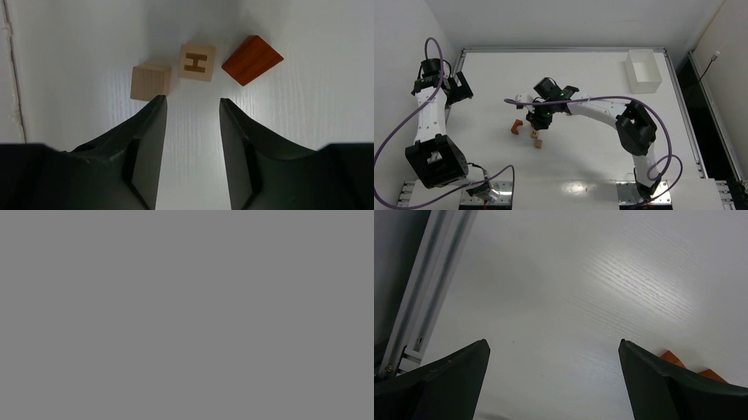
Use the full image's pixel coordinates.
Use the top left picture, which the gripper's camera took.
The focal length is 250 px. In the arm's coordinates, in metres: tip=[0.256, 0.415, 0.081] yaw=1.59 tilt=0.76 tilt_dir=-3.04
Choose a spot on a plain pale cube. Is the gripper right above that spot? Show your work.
Plain pale cube: pixel (151, 81)
Going straight down, the gripper lands at: (199, 81)
Error right in the image: about -0.041 m
Error up in the image: about 0.004 m
Image right, in the arm's axes = (cos(yaw), sin(yaw)) = (cos(1.59), sin(1.59)) = (-0.019, 1.000)
Image up, in the arm's axes = (-sin(yaw), cos(yaw)) = (-1.000, -0.019)
Move = error right * image right + error up * image up = -0.041 * (-0.019, 1.000) + 0.004 * (-1.000, -0.019) = (-0.003, -0.041) m
Goal = tip + move = (0.256, 0.415) + (-0.003, -0.041) = (0.253, 0.374) m
Length of the move = sqrt((-0.003)^2 + (-0.041)^2) = 0.041 m
Lined up (within 0.02 m)? 0.041 >= 0.02, so no
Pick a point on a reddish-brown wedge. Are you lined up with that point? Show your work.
Reddish-brown wedge: pixel (252, 60)
Going straight down, the gripper lands at: (199, 81)
Error right in the image: about 0.047 m
Error up in the image: about 0.022 m
Image right, in the arm's axes = (cos(yaw), sin(yaw)) = (cos(1.59), sin(1.59)) = (-0.019, 1.000)
Image up, in the arm's axes = (-sin(yaw), cos(yaw)) = (-1.000, -0.019)
Move = error right * image right + error up * image up = 0.047 * (-0.019, 1.000) + 0.022 * (-1.000, -0.019) = (-0.023, 0.047) m
Goal = tip + move = (0.256, 0.415) + (-0.023, 0.047) = (0.233, 0.462) m
Length of the move = sqrt((-0.023)^2 + 0.047^2) = 0.052 m
Lined up (within 0.02 m)? 0.052 >= 0.02, so no
